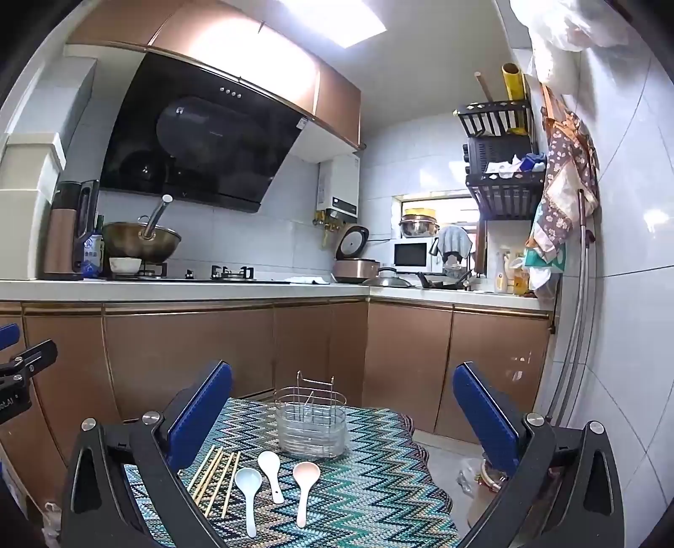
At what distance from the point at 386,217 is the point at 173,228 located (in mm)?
1465

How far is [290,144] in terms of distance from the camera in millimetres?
1159

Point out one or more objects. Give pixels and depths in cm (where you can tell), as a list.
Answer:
- pink spoon [305, 484]: 35.9 cm
- chopsticks [210, 476]: 33.7 cm
- wire utensil holder [311, 422]

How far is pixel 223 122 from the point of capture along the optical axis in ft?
2.728

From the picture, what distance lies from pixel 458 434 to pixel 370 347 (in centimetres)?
65.2

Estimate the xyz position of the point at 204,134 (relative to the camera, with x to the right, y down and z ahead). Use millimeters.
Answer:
(-560, -614, 803)

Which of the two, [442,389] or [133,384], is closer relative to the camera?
[133,384]

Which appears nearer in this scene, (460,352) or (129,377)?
(129,377)

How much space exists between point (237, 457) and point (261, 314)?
491 millimetres

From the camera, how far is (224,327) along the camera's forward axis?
0.721 metres

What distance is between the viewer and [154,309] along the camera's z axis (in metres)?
0.542

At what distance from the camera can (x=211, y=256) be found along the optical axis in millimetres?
1208

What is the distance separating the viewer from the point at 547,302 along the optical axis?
2.594 ft

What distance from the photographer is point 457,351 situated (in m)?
1.052

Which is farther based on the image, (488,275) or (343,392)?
(488,275)

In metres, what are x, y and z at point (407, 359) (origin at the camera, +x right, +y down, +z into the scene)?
(0.311, 0.349, 1.203)

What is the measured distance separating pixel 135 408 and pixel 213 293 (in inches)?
16.54

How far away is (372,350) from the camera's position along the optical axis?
4.338 feet
